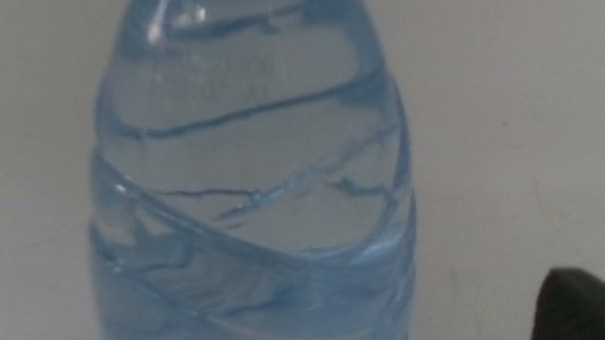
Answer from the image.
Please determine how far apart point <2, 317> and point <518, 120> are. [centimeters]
The distance is about 19.9 cm.
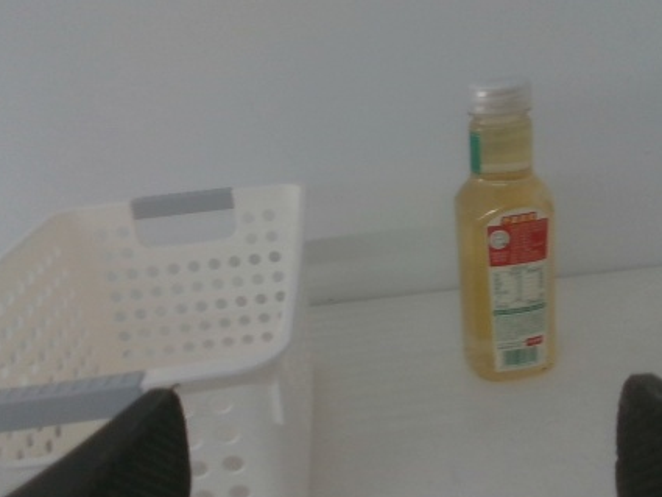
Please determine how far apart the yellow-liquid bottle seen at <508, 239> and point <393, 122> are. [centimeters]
The distance is about 19.4 cm.
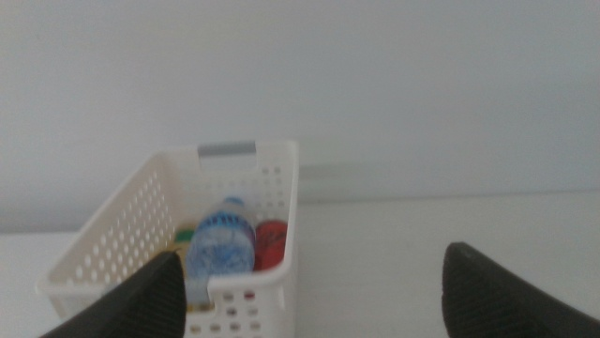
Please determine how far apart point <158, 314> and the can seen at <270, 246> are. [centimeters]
The distance is about 37.6 cm.
